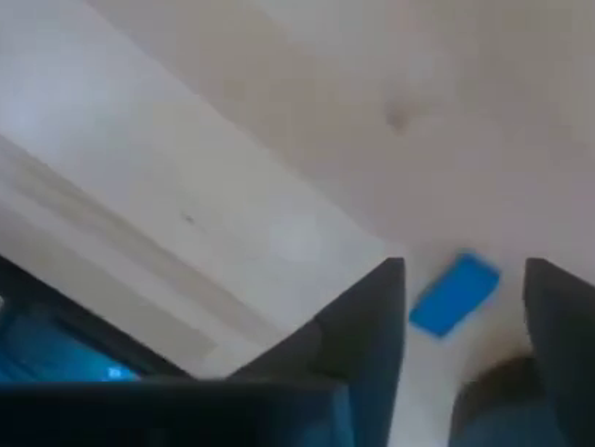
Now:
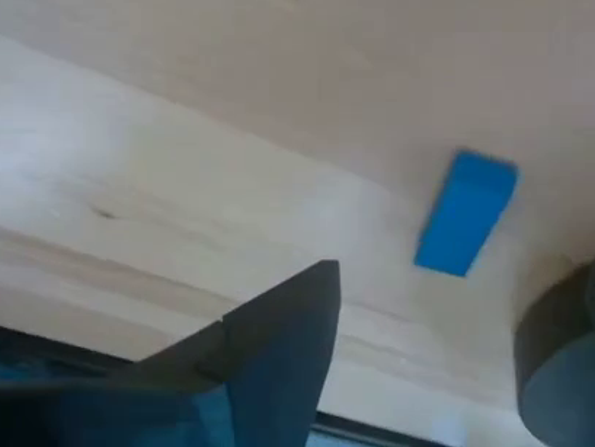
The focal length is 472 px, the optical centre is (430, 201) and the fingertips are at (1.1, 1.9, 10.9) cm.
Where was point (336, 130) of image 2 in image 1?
[387, 212]
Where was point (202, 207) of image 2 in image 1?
[267, 234]
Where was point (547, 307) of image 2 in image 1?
[492, 378]
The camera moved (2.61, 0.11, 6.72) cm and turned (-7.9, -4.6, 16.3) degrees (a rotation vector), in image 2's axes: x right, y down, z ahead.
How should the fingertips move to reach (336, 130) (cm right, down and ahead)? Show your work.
In image 1: (387, 212)
Lens distortion: small
With the camera's turn undone = (387, 212) rotated by (7.9, 4.6, -16.3) degrees = (420, 154)
Disparity in x = 420 − 336 = 84 px
Pixels from centre = 420 − 430 = -10 px
Depth = (focal length × move right − pixels from centre × move ahead) / disparity = (472 × 2.61 − (-10) × 6.72) / 84 = (1231.92 − (-67.2)) / 84 = 1299.12 / 84 = 15.5 cm
Right of the camera = (x − centre x) × depth / focal length = (336 − 430) × 15.5 / 472 = -3.1 cm
Down from the camera = (y − centre y) × depth / focal length = (130 − 201) × 15.5 / 472 = -2.3 cm
Offset = (right, down, depth) − fingertips = (-3.1, -2.3, 15.5) − (1.1, 1.9, 10.9) = (-4.2, -4.2, 4.6) cm
Between the fingers? no
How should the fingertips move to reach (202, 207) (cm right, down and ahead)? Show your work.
In image 1: (267, 234)
Lens distortion: small
With the camera's turn undone = (267, 234) rotated by (7.9, 4.6, -16.3) degrees = (315, 208)
Disparity in x = 315 − 202 = 113 px
Pixels from centre = 315 − 430 = -115 px
Depth = (focal length × move right − pixels from centre × move ahead) / disparity = (472 × 2.61 − (-115) × 6.72) / 113 = (1231.92 − (-772.8)) / 113 = 2004.72 / 113 = 17.7 cm
Right of the camera = (x − centre x) × depth / focal length = (202 − 430) × 17.7 / 472 = -8.5 cm
Down from the camera = (y − centre y) × depth / focal length = (207 − 201) × 17.7 / 472 = 0.2 cm
Offset = (right, down, depth) − fingertips = (-8.5, 0.2, 17.7) − (1.1, 1.9, 10.9) = (-9.6, -1.7, 6.8) cm
Between the fingers? no
